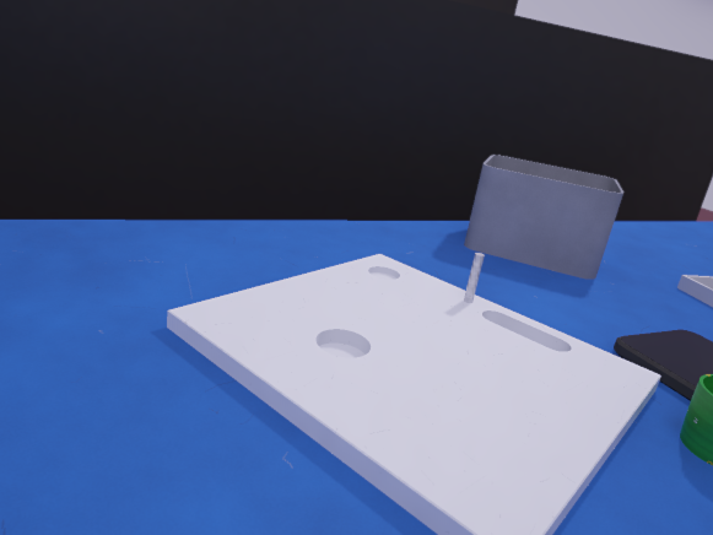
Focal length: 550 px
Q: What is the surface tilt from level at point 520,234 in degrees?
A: 90
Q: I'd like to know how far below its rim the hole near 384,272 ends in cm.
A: 0.4
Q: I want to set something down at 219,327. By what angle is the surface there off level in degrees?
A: 0
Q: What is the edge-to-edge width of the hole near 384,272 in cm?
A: 2.0
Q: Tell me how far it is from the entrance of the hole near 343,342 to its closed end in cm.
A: 0.8
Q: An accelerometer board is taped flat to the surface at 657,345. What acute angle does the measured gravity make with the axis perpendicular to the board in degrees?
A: 0
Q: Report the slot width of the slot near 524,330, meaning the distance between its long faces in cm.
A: 1.7
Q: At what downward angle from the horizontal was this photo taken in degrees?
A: 21
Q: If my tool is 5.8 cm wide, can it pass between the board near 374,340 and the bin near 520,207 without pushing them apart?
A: yes
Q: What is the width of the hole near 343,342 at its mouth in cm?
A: 2.6
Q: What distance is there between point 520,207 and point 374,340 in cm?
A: 21.9
